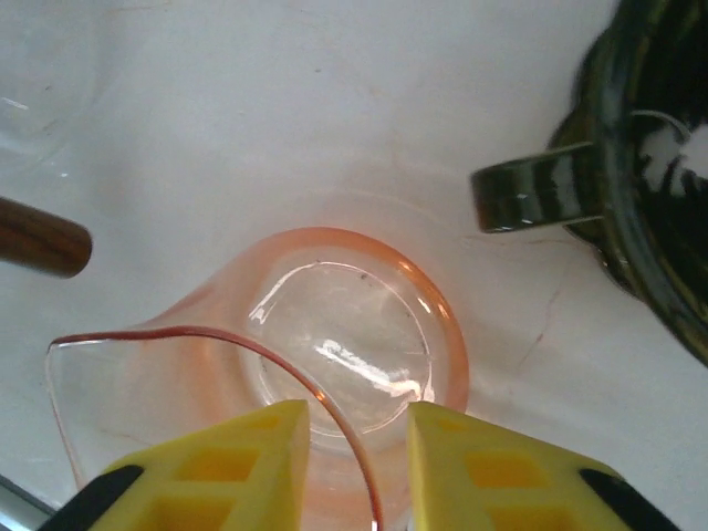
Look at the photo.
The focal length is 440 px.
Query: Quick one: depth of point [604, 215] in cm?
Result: Estimated at 7.0 cm.
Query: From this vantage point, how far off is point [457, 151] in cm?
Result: 15.1 cm, roughly.
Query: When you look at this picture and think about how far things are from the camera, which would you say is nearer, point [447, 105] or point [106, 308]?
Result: Point [447, 105].
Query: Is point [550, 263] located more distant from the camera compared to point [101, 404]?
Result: No.
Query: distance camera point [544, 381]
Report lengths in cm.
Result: Depth: 15.5 cm.
